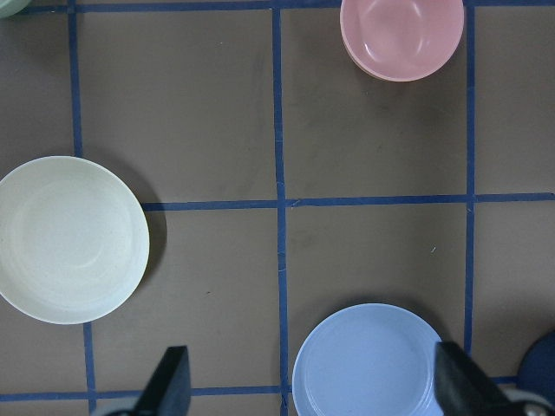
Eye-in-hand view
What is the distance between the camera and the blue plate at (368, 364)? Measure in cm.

51.7 centimeters

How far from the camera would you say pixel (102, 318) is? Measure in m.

0.504 meters

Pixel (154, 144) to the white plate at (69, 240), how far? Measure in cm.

15.8 centimeters

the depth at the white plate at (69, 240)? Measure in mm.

493 millimeters

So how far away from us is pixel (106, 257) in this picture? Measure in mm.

495 millimeters

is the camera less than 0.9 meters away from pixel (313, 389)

Yes

